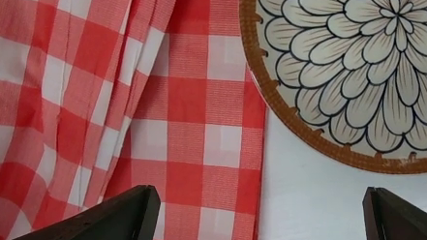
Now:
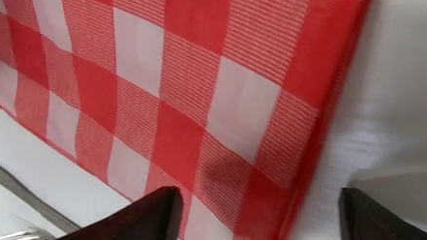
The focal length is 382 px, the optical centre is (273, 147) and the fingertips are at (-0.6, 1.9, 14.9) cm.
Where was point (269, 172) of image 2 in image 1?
out of view
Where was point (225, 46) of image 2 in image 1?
[202, 202]
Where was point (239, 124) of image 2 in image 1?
[217, 235]
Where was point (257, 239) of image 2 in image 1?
out of view
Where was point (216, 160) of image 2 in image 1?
out of view
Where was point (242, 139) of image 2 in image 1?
out of view
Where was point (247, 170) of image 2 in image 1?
out of view
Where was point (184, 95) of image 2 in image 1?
[180, 233]
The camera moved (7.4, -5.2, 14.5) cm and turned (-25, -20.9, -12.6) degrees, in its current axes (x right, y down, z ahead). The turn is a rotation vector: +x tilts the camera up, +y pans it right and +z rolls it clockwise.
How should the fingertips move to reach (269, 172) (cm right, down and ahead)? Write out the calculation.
Same point in image 1: out of view, so can't triangulate
Estimated depth ≈ 15.0 cm
Right of the camera = (x − centre x) × depth ÷ focal length = (269 − 273) × 15.0 ÷ 382 = -0.2 cm
Down from the camera = (y − centre y) × depth ÷ focal length = (172 − 147) × 15.0 ÷ 382 = 1.0 cm
From the fingertips = (right, down, depth) − fingertips = (-0.2, 1.0, 15.0) − (-0.6, 1.9, 14.9) = (0.4, -0.9, 0.1) cm
Would the fingertips close on that exact spot? maybe
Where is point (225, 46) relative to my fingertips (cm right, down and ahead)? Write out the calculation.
Same point in image 1: (202, 202)
Lens distortion: small
Without the rotation = (202, 202) rotated by (25, 20.9, 12.6) degrees = (353, 29)
Parallax in x = 353 − 225 = 128 px
Pixels from centre = 353 − 273 = 80 px
Depth = (focal length × move right − pixels from centre × move ahead) ÷ parallax = (382 × 7.4 − 80 × 14.5) ÷ 128 = (2826.8 − 1160) ÷ 128 = 1666.8 ÷ 128 = 13.0 cm
Right of the camera = (x − centre x) × depth ÷ focal length = (225 − 273) × 13.0 ÷ 382 = -1.6 cm
Down from the camera = (y − centre y) × depth ÷ focal length = (46 − 147) × 13.0 ÷ 382 = -3.4 cm
From the fingertips = (right, down, depth) − fingertips = (-1.6, -3.4, 13.0) − (-0.6, 1.9, 14.9) = (-1.0, -5.3, -1.9) cm
Would the fingertips close on that exact spot? no
